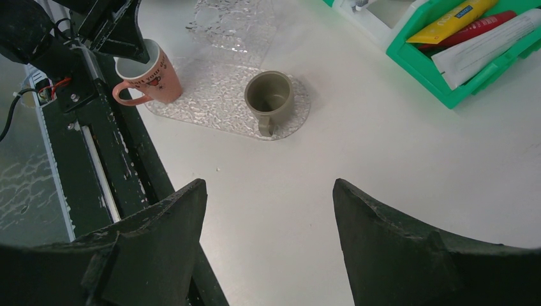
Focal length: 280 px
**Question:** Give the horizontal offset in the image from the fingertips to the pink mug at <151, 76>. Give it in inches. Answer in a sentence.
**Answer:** Taken left-right from the claw, the pink mug at <151, 76> is located 6.5 inches to the left.

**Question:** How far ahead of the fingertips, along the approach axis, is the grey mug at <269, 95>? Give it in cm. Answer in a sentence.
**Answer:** Along where the gripper points, the separation between its tips and the grey mug at <269, 95> is 24.2 centimeters.

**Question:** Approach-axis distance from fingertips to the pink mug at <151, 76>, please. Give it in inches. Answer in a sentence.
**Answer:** In the gripper's forward direction, the gap from the tips to the pink mug at <151, 76> measures 9.4 inches.

